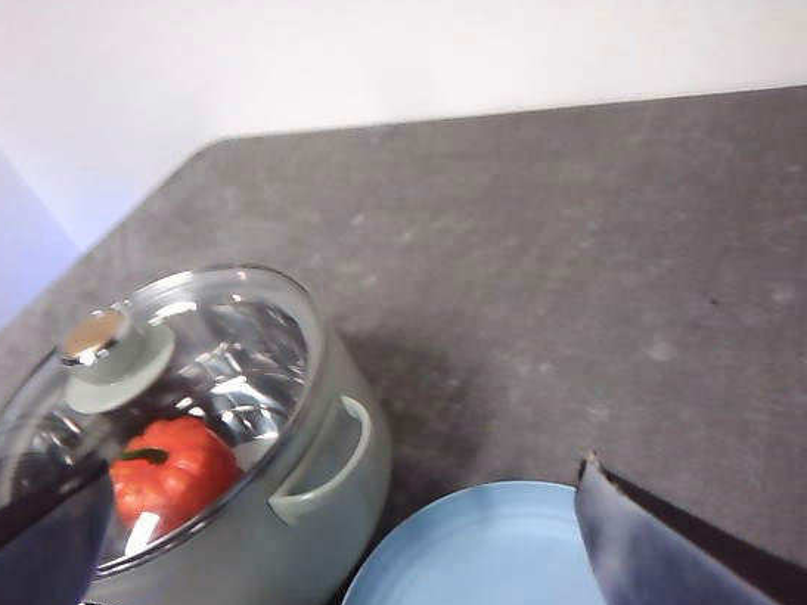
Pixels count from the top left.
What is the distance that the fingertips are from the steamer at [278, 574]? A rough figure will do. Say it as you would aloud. Ten inches.
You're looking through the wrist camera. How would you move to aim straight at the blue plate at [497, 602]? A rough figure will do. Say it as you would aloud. Right: three inches / down: eight inches.
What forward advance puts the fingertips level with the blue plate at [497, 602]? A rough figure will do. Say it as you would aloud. Seven inches.
